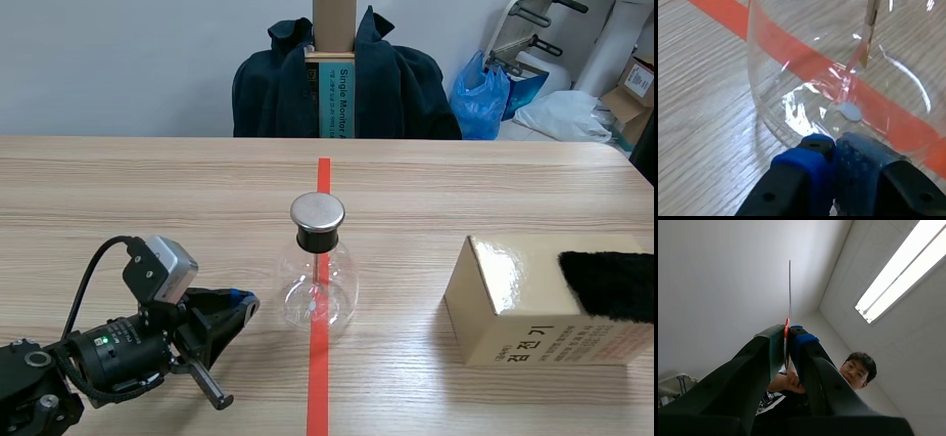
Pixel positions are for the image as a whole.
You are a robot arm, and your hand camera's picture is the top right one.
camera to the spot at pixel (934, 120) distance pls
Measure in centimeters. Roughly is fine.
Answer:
20 centimeters.
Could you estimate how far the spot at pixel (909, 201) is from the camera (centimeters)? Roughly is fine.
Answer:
11 centimeters.
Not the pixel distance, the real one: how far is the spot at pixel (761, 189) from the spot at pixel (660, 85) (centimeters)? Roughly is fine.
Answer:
11 centimeters.
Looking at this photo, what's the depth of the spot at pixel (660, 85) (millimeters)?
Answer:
203 millimeters.
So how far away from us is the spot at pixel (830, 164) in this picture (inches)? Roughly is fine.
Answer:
6 inches.
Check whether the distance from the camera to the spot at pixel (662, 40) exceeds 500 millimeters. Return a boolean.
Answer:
False
